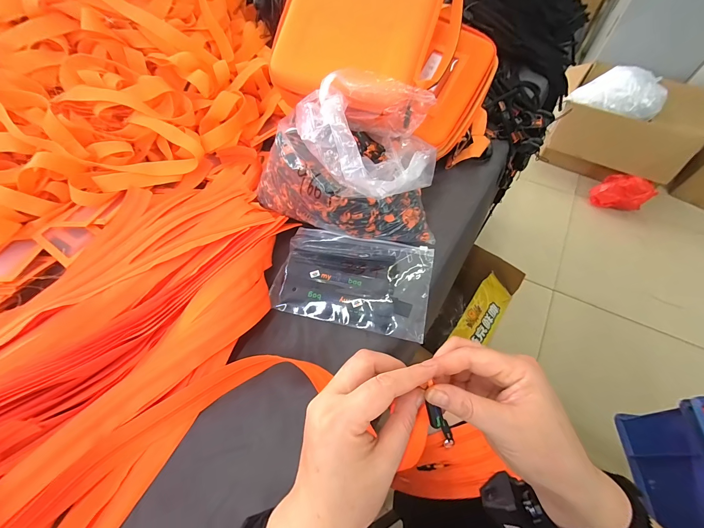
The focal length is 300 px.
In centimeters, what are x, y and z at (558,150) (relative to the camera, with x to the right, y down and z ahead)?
(107.6, -59.3, 156.5)

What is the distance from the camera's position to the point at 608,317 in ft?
3.774

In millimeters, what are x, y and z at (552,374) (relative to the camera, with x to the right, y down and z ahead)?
(819, 453, 1231)

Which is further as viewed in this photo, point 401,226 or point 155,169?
point 155,169

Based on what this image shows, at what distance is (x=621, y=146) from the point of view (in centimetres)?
139.3

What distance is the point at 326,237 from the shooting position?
0.421m

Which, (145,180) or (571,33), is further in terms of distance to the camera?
(571,33)

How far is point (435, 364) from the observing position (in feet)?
0.690

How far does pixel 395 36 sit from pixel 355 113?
4.13 inches

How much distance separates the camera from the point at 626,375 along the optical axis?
1089 millimetres

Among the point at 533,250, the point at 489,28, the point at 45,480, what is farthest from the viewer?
the point at 533,250

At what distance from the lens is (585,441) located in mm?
1120

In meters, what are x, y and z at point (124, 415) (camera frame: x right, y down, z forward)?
(-0.225, 0.150, 0.298)

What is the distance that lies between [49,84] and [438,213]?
0.645 metres

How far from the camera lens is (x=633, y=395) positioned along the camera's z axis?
3.523ft

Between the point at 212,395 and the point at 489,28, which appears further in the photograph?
the point at 489,28

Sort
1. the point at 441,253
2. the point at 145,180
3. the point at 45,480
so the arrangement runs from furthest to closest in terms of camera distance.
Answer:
the point at 145,180
the point at 441,253
the point at 45,480

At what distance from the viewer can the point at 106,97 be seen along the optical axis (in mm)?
455

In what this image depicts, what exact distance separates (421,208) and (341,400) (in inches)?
11.62

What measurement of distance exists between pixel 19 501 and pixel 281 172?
395 mm

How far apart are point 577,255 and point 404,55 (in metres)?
1.413

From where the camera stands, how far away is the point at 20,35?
451mm

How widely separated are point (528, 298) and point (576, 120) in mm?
900
